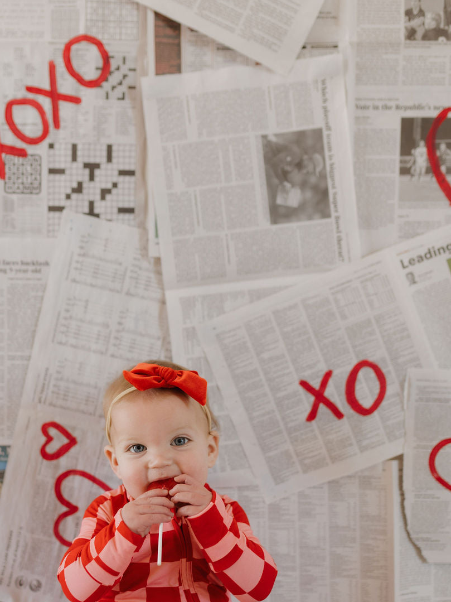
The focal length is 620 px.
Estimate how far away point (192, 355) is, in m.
1.063
